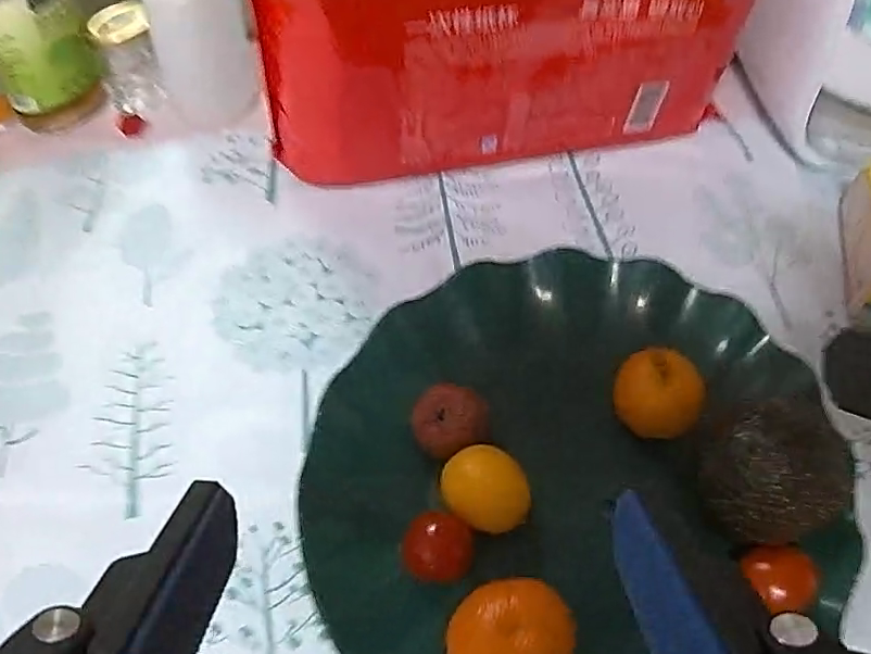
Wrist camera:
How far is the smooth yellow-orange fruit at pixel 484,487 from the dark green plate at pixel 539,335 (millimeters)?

The Euclidean distance from the smooth yellow-orange fruit at pixel 484,487 to the dark green plate at pixel 539,335 measures 91 mm.

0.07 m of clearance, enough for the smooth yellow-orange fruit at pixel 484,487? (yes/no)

Yes.

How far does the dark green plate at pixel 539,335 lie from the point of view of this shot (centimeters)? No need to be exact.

The camera sees the dark green plate at pixel 539,335 at a depth of 31 cm.

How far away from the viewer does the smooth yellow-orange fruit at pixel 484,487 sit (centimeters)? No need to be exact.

The smooth yellow-orange fruit at pixel 484,487 appears at a camera distance of 25 cm.

